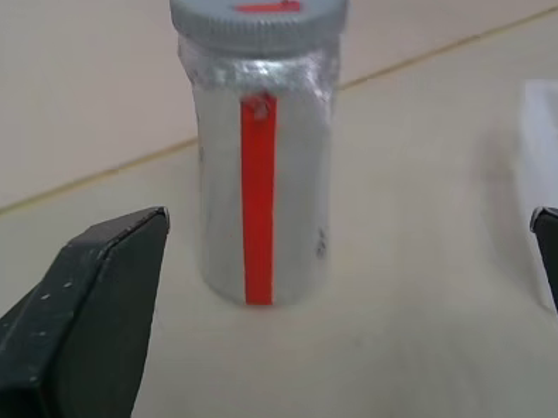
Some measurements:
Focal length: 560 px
dist the grey lid located at x=259, y=4 to the spot at x=449, y=215: 12.1 cm
measured depth of the spot at x=387, y=305: 19.0 cm
camera-to-spot at x=240, y=311 distance: 19.1 cm
the grey lid located at x=259, y=4 z distance from camera: 14.7 cm
sensor-to-spot at x=527, y=36 distance: 36.1 cm
deeper of the spot at x=321, y=246 and the spot at x=99, y=301: The spot at x=321, y=246
depth at the spot at x=449, y=215: 22.4 cm
range the spot at x=267, y=376 to the spot at x=99, y=301: 10.8 cm
